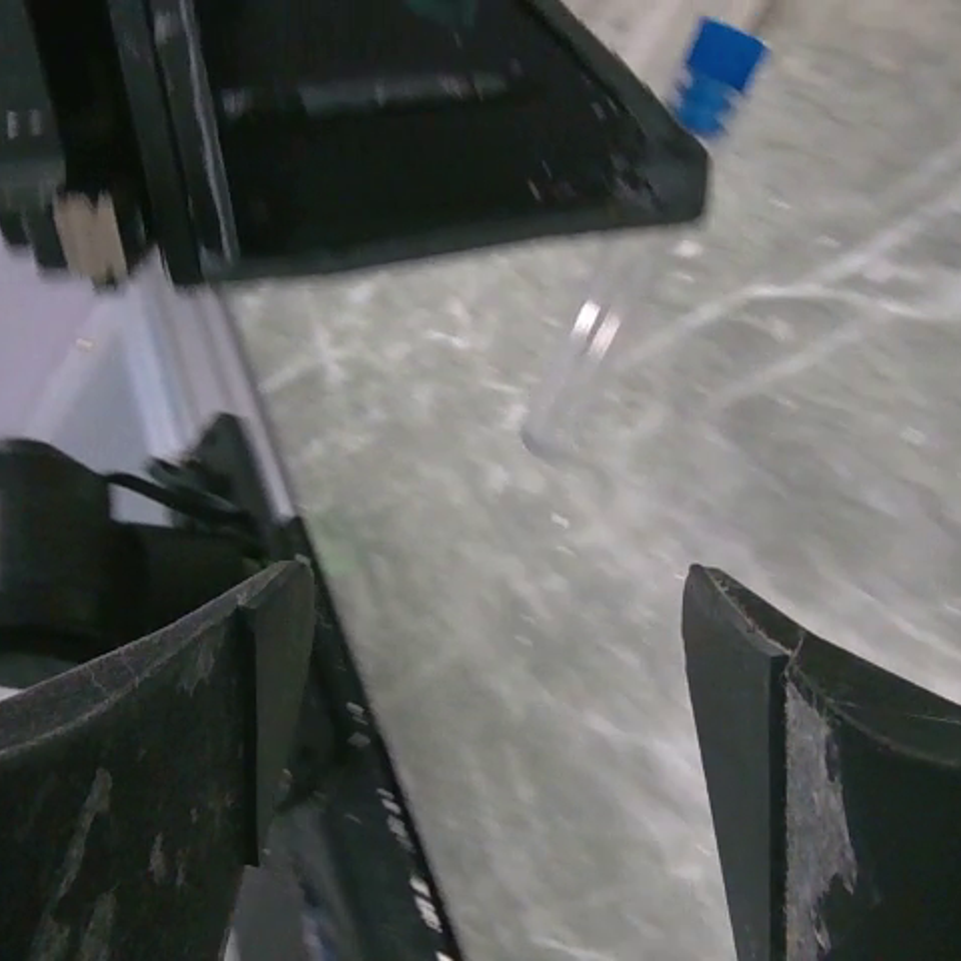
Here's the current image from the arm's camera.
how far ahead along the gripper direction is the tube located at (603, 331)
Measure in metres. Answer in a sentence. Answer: Along where the gripper points, the separation between its tips and the tube located at (603, 331) is 0.157 metres.
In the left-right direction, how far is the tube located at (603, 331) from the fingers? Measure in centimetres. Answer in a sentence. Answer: The left-right offset of the tube located at (603, 331) with respect to the end effector is 3.1 centimetres to the right.
